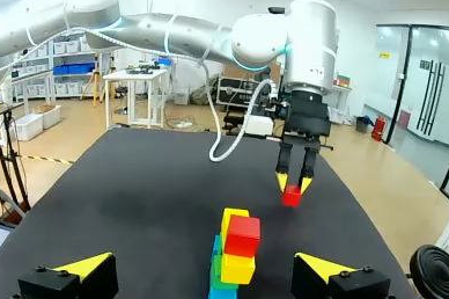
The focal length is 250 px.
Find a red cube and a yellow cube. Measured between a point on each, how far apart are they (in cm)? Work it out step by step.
Red cube: at (243, 232), depth ~ 22.2 cm
Yellow cube: at (237, 269), depth ~ 22.6 cm
Offset across the image ~ 4.0 cm
Depth offset = 22.6 - 22.2 = 0.4 cm
Straight-line distance = sqrt(offset across the image**2 + depth offset**2) = sqrt(4.0**2 + 0.4**2) = 4.0 cm
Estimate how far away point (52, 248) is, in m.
0.298
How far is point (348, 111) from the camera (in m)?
4.369
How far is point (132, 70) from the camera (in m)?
2.341
